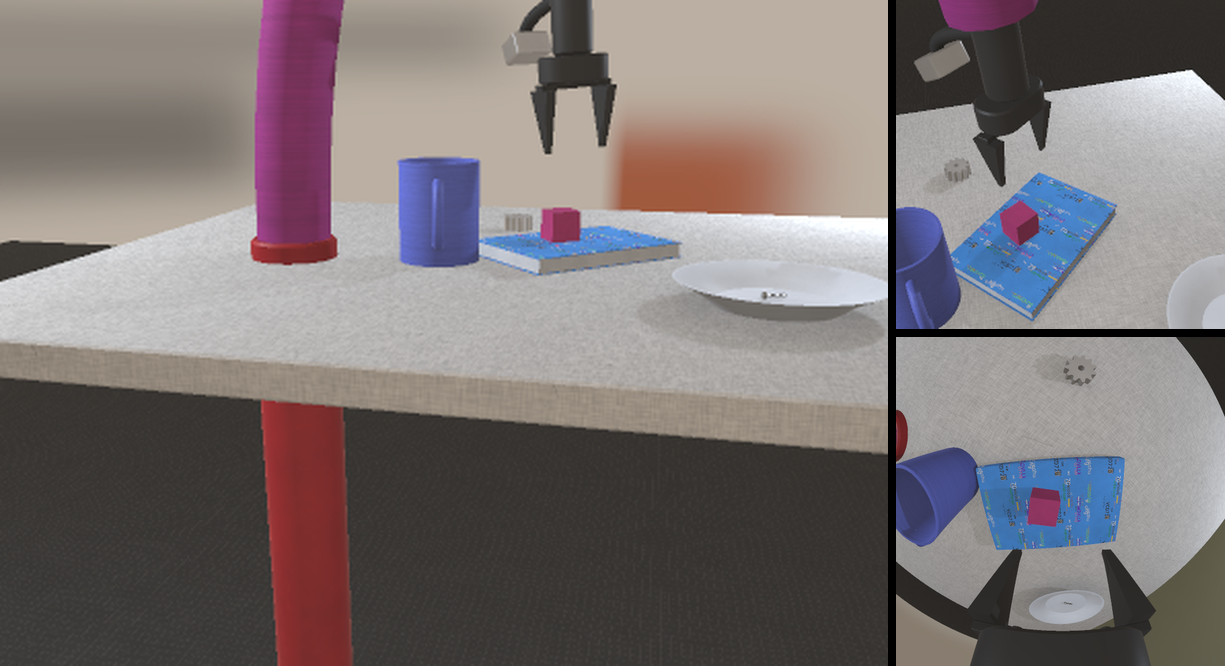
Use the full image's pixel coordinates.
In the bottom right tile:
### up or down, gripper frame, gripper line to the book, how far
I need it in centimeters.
0.6 cm up

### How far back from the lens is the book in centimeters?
19.9 cm

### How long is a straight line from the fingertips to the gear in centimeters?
17.9 cm

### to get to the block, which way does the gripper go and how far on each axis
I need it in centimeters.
1.8 cm left; 0.8 cm up; 5.9 cm forward

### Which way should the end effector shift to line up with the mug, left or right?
left

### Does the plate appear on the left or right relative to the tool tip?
right

